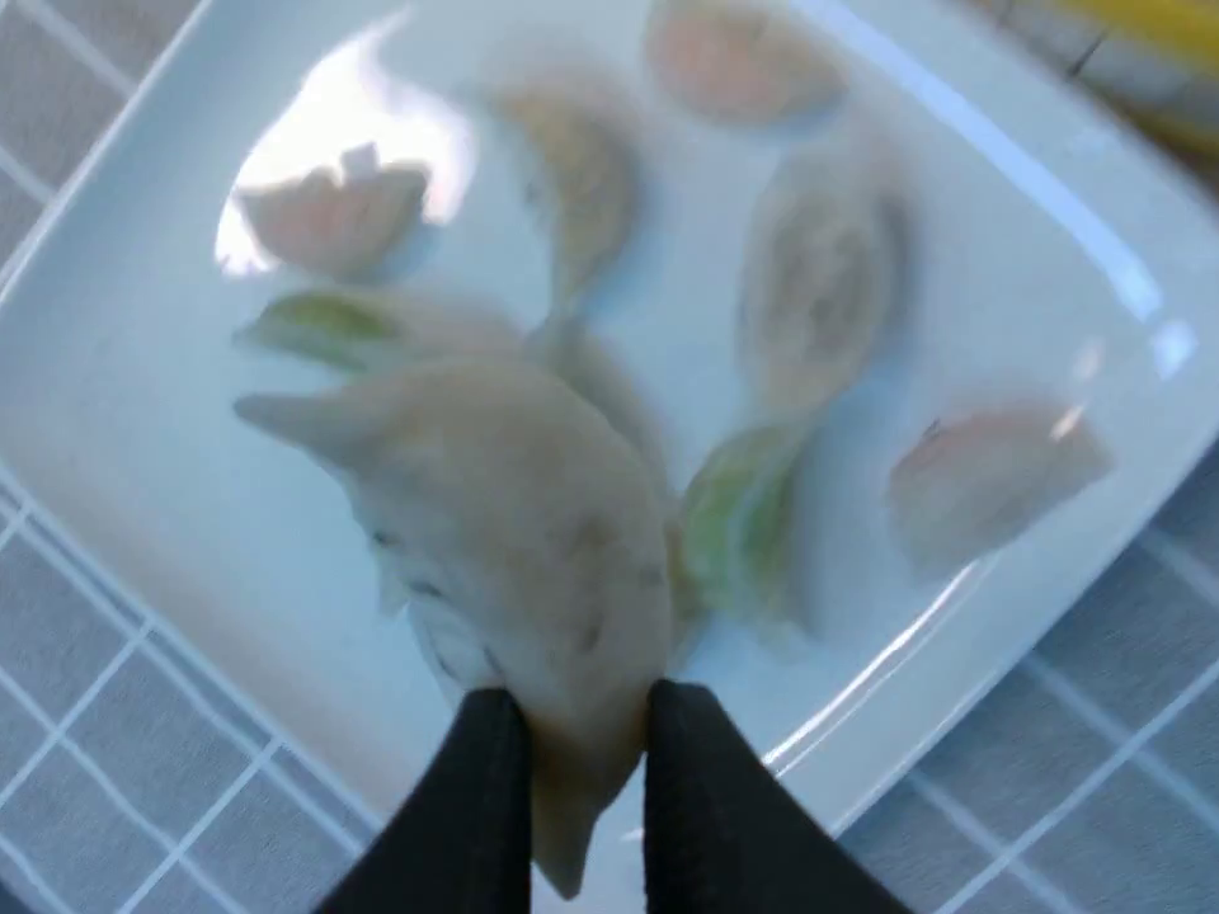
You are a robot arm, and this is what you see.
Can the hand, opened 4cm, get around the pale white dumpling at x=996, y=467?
Yep.
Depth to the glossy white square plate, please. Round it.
23cm.
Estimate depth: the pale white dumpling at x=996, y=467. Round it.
23cm.
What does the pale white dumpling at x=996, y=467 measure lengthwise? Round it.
4cm.
